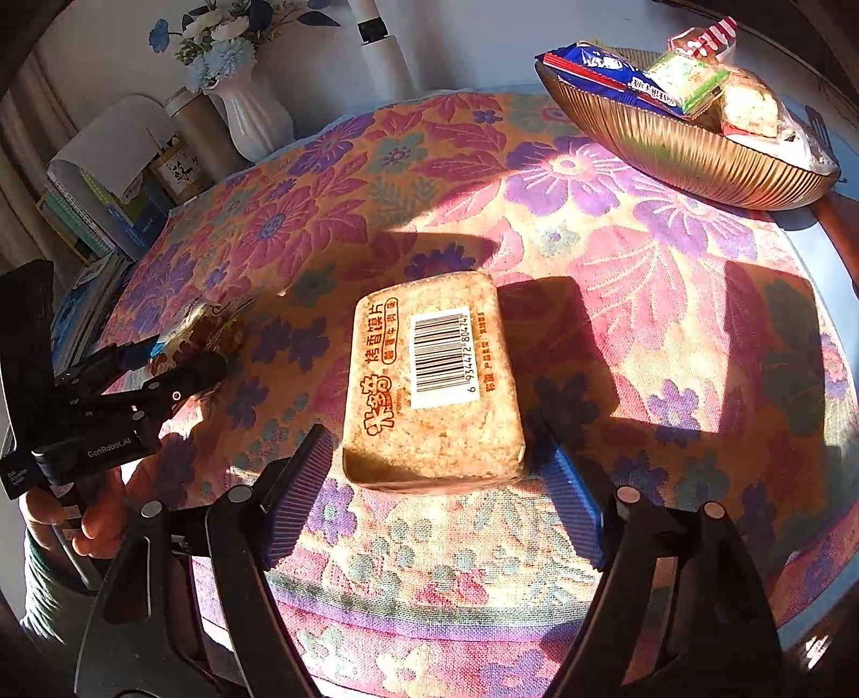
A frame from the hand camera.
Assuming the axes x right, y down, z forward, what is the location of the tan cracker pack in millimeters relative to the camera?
[2, 11, 103]

